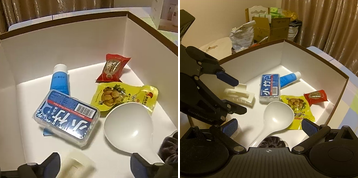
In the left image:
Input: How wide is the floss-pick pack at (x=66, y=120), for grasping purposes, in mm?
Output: 55 mm
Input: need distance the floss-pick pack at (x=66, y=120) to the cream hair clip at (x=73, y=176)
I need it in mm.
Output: 73 mm
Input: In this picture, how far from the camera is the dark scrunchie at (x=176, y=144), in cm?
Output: 20.9 cm
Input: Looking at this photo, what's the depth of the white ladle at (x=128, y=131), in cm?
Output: 24.9 cm
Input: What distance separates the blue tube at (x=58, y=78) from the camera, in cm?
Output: 29.3 cm
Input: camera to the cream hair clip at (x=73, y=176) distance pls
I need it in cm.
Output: 21.8 cm
